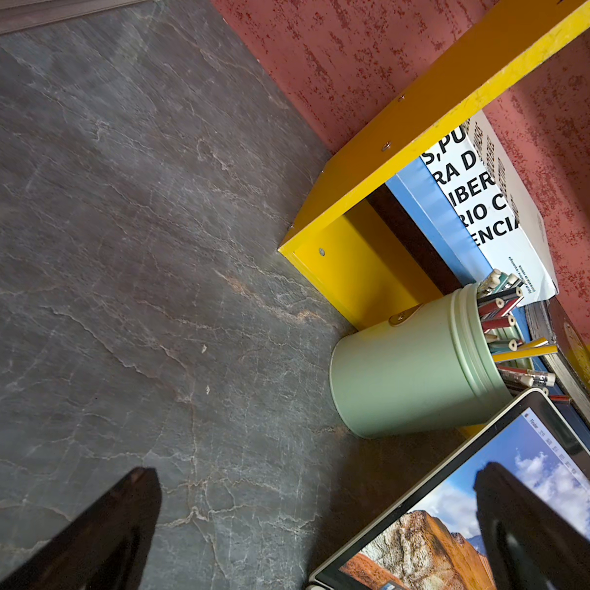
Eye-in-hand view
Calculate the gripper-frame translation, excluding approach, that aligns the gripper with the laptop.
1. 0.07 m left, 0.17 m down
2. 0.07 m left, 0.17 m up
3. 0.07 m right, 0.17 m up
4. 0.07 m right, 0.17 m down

4

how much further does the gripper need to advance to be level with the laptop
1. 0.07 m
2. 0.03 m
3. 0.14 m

1

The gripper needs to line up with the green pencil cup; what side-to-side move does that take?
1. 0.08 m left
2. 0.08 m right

2

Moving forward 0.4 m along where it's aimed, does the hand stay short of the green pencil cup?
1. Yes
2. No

2

